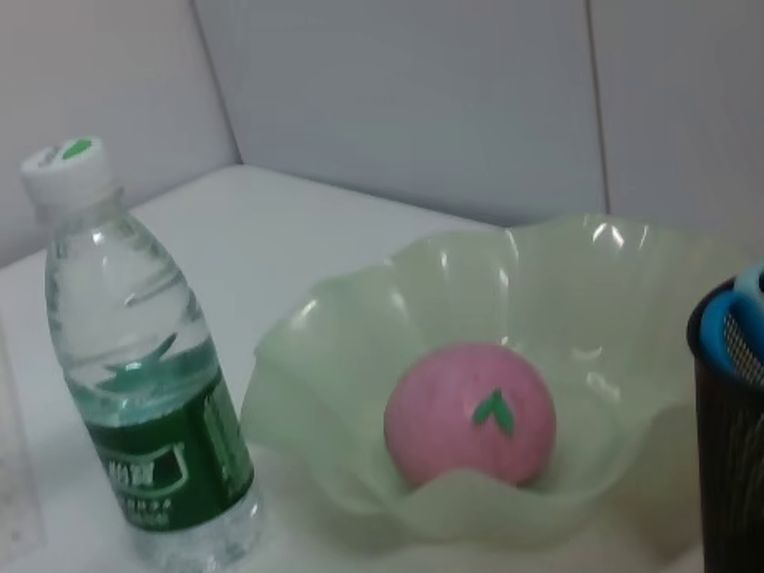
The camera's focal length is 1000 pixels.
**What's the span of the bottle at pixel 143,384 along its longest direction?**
I'd put the bottle at pixel 143,384 at 18 cm.

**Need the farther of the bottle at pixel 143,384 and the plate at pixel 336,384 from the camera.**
The plate is further away.

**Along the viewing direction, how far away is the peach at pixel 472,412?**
39 cm or so.

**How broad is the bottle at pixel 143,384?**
roughly 6 cm

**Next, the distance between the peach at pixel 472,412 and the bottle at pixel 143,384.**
Straight line: 13 cm.

